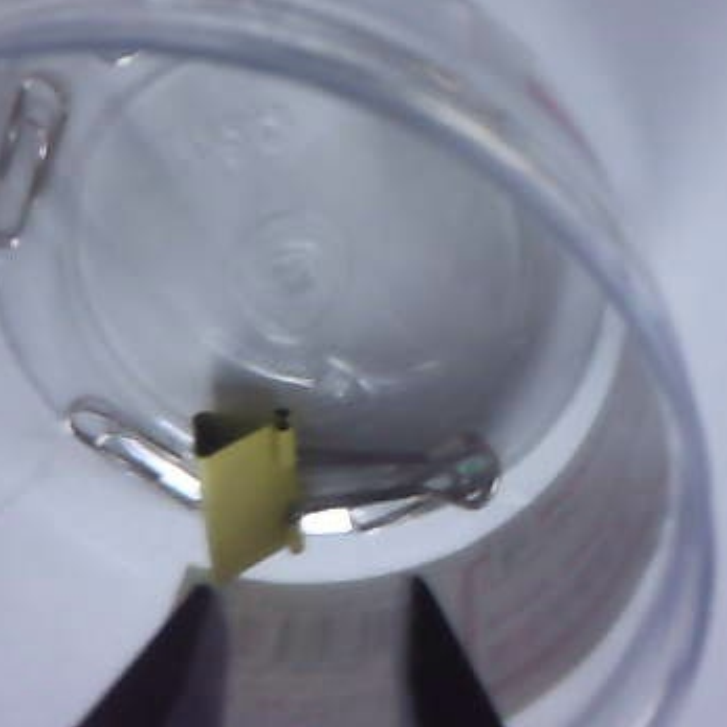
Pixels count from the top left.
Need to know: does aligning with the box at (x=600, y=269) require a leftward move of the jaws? No.
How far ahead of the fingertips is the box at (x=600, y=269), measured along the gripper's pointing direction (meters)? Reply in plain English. The gripper's remaining advance to be level with the box at (x=600, y=269) is 0.055 m.
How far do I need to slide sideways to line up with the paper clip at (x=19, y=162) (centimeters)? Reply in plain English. The left/right gap between the gripper fingers and the paper clip at (x=19, y=162) measures 4.8 cm to the left.
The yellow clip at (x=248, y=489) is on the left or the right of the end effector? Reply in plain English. To center on the yellow clip at (x=248, y=489), the arm must translate left.
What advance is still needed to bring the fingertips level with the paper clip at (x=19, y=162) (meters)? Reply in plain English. To be level with the paper clip at (x=19, y=162), the gripper must still advance 0.062 m.
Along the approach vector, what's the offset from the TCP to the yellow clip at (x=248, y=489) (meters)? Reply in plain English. Along where the gripper points, the separation between its tips and the yellow clip at (x=248, y=489) is 0.040 m.
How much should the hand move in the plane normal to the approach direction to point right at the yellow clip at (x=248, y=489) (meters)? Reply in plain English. The alignment correction needed for the yellow clip at (x=248, y=489) in the gripper frame is 0.015 m to the left and 0.023 m down.
